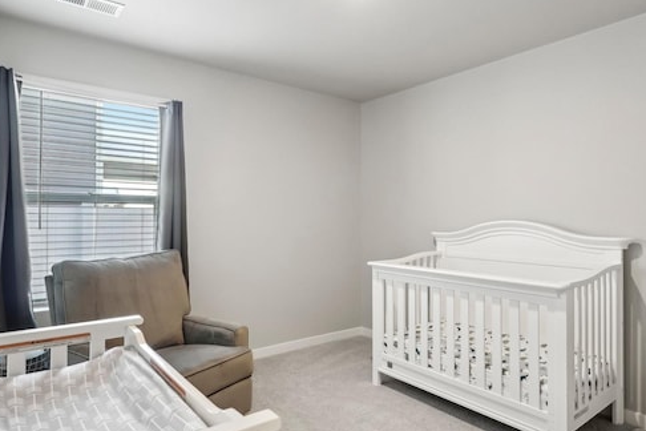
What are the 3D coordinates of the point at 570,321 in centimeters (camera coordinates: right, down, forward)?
(116, 50, 193)

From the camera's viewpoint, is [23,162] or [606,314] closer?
[606,314]

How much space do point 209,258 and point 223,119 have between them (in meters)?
1.09

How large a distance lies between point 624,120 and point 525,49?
32.4 inches

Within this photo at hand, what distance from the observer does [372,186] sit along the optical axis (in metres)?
4.15

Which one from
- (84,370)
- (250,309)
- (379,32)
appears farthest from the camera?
(250,309)

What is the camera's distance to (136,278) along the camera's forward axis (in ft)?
8.81

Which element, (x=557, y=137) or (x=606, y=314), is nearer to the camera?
(x=606, y=314)

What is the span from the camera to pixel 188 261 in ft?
10.3

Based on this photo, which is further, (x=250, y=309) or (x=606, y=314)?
(x=250, y=309)

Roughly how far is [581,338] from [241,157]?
2680mm

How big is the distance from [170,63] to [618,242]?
3170 millimetres

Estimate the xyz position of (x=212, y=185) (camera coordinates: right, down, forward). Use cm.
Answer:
(-84, -23, 341)

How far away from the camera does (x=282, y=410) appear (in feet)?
8.65

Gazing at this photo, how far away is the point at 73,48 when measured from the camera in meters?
2.88

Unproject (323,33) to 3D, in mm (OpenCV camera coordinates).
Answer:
(10, -1131, 2694)

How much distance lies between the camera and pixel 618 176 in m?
2.38

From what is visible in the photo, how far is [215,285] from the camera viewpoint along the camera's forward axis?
3.43 m

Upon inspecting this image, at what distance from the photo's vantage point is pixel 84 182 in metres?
2.99

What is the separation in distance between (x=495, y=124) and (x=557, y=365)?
1.78 m

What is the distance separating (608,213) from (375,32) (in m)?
1.78

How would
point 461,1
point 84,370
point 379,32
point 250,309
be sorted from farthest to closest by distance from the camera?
point 250,309
point 379,32
point 461,1
point 84,370

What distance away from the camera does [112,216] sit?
122 inches
